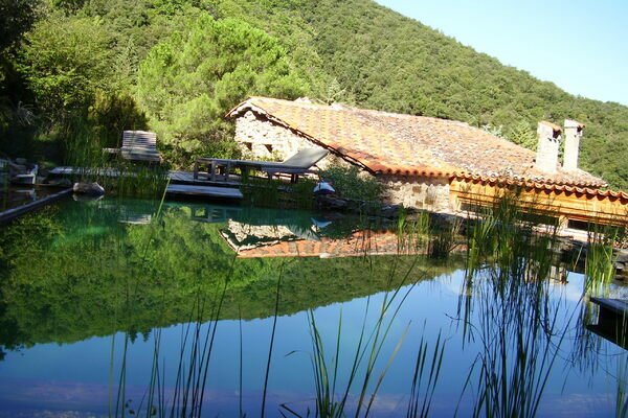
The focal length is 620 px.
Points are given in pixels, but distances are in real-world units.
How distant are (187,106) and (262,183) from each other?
9118 millimetres

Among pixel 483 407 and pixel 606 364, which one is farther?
pixel 606 364

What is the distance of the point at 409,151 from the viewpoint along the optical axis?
1631 cm

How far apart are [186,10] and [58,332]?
2635 centimetres

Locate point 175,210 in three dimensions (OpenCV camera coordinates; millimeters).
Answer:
(-2116, 24, 9461)

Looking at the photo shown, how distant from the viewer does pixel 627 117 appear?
28172 mm

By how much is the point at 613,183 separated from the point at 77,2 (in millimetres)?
20540

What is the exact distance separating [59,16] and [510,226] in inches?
850

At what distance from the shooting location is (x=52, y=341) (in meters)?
3.32

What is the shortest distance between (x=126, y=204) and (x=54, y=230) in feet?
8.82

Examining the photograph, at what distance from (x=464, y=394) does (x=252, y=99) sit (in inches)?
586

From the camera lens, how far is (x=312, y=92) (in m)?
27.9

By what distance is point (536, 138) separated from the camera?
26797 millimetres

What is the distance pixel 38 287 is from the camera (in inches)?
166

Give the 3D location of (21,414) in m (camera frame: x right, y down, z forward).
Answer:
(-1.12, 0.79, 2.37)

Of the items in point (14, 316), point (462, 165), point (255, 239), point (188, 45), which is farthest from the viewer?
point (188, 45)

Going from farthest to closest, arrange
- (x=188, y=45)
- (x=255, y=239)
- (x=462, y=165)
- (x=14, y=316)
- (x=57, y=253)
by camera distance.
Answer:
(x=188, y=45) > (x=462, y=165) > (x=255, y=239) > (x=57, y=253) > (x=14, y=316)

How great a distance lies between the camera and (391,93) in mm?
28016

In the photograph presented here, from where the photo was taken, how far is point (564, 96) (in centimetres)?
2809

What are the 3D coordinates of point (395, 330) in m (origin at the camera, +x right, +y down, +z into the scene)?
(0.56, 0.84, 4.25)

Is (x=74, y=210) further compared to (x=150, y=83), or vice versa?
(x=150, y=83)

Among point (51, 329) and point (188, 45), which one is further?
point (188, 45)

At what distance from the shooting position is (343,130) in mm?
16531
